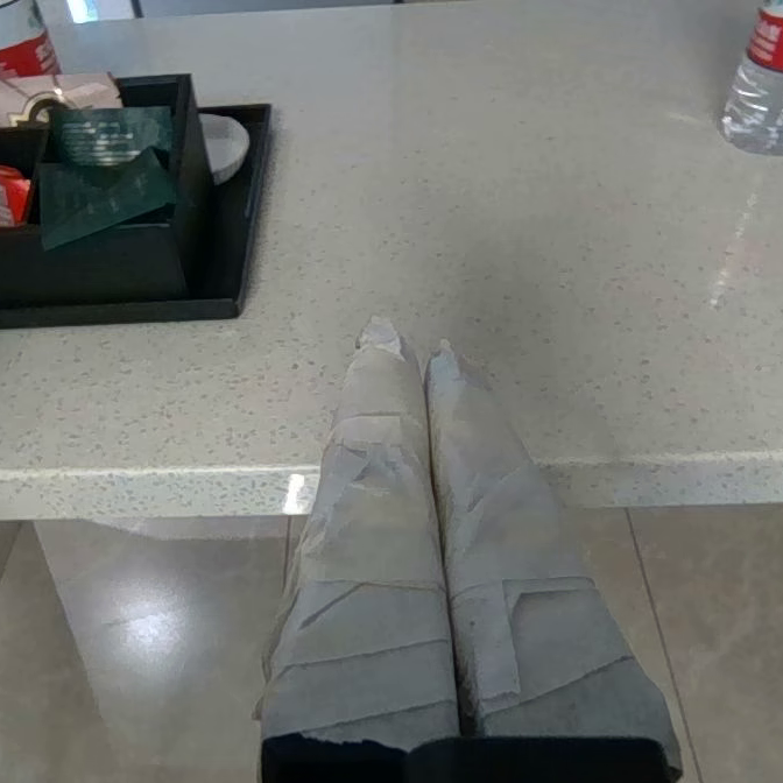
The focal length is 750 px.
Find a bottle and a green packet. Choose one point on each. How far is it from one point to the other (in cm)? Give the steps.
Bottle: at (764, 126), depth ~ 46.8 cm
Green packet: at (97, 196), depth ~ 37.3 cm
Offset across the image ~ 39.3 cm
Depth offset = 46.8 - 37.3 = 9.5 cm
Straight-line distance = sqrt(offset across the image**2 + depth offset**2) = sqrt(39.3**2 + 9.5**2) = 40.4 cm
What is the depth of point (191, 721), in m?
1.10
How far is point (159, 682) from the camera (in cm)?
114.0
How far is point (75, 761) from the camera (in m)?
1.07
